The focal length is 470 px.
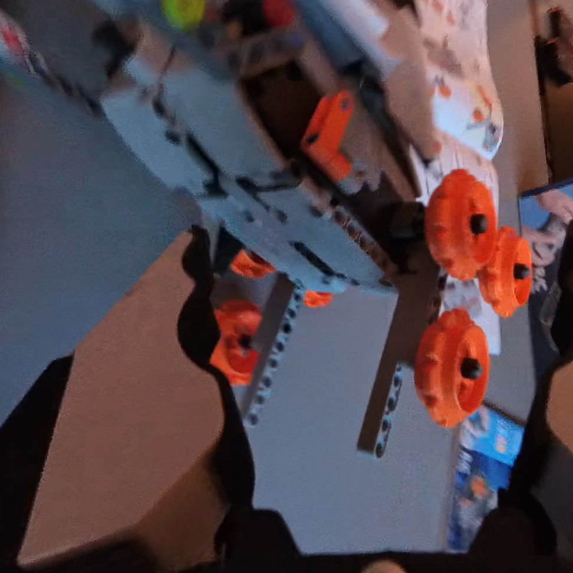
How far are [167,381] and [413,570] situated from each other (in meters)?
0.051

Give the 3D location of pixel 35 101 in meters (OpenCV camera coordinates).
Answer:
(-0.098, -0.078, 0.222)

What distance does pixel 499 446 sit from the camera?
14.11 inches

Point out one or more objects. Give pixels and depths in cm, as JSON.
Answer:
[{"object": "grey table", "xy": [58, 247], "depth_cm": 22.1}, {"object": "printed sheet", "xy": [463, 76], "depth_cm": 39.1}, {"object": "model", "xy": [218, 148], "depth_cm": 15.1}]

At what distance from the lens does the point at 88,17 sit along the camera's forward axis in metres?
0.237

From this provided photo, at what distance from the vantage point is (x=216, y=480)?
0.075 m

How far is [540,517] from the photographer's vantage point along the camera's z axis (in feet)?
0.232

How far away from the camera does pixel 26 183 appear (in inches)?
8.57

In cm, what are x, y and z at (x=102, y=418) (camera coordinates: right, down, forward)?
(-2.6, 2.0, 8.3)

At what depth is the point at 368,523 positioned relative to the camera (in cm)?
28.6

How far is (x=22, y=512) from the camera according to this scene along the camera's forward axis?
0.072 metres

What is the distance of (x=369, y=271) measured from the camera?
0.179 meters
